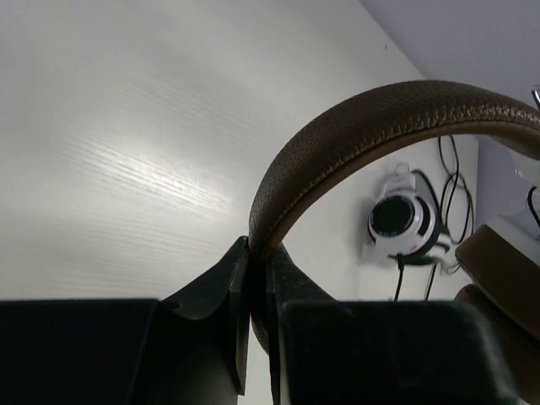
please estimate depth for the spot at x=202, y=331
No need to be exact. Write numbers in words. two inches
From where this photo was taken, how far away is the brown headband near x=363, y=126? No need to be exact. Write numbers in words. four inches
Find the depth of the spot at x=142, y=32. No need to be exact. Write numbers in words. eleven inches
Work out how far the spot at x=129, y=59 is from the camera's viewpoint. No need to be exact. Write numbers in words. eleven inches
